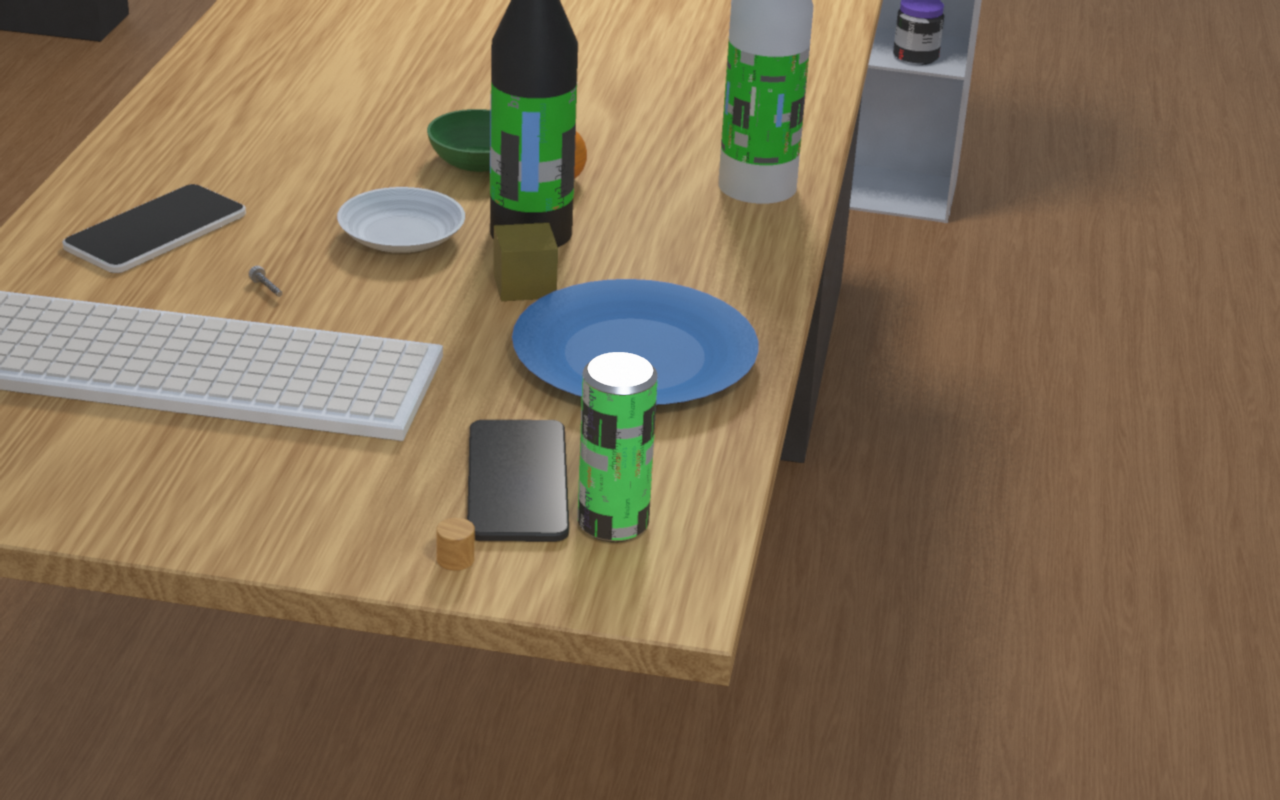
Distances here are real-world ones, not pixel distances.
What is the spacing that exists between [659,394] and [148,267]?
1.599 ft

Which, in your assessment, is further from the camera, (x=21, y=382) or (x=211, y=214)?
(x=211, y=214)

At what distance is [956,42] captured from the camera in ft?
11.893

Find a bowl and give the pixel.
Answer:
(401, 219)

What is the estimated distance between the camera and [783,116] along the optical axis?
197.6 cm

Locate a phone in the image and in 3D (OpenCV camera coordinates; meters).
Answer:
(518, 481), at (-0.091, 0.061, 1.593)

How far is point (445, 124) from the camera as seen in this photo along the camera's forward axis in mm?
2079

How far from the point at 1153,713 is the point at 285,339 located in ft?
4.272

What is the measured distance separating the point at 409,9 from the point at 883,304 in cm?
122.6

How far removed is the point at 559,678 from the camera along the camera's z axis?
8.434ft

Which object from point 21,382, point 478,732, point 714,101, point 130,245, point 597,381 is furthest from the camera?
point 478,732

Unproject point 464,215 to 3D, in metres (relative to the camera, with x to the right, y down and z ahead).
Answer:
(-0.159, -0.167, 1.924)

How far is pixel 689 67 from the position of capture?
7.505ft

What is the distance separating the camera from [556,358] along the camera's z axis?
1.748 m

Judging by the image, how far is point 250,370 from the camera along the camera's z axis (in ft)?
5.554

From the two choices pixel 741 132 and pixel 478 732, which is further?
pixel 478 732

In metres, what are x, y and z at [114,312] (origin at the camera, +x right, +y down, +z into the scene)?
(-0.436, -0.073, 1.764)

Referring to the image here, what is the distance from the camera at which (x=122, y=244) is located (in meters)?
1.878

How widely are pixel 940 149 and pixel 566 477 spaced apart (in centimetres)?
229.1
